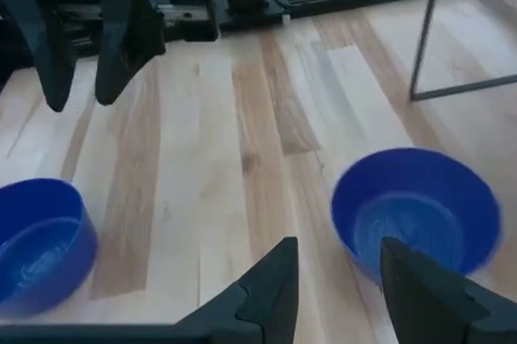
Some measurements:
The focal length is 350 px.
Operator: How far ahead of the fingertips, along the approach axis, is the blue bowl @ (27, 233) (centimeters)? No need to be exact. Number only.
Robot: 18
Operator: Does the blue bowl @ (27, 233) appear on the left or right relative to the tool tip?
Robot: left
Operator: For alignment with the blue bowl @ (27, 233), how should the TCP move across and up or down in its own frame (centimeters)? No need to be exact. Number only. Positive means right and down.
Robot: [-26, 9]
